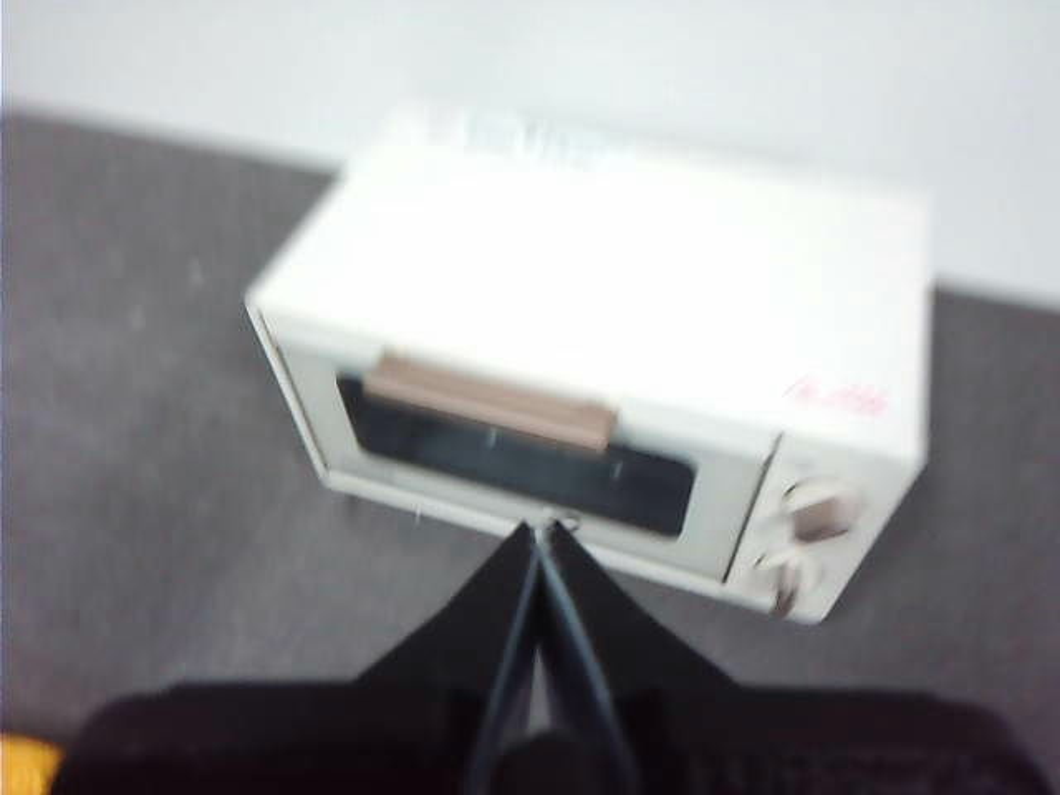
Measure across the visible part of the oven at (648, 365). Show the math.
Actual size ≈ 36.0 cm
Edge pixels: (251, 287), (927, 421)
Size in the image = √((927 - 251)² + (421 - 287)²) = 689 px
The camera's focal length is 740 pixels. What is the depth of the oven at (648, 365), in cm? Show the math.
Distance from the camera = focal length × actual size / size in the image = 740 × 36.0 / 689 = 38.7 cm
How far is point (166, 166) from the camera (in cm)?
83.7
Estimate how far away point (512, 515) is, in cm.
50.7
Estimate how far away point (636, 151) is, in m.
0.499
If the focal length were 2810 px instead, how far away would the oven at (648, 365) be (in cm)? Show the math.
Distance from the camera = focal length × actual size / size in the image = 2810 × 36.0 / 689 = 146.8 cm
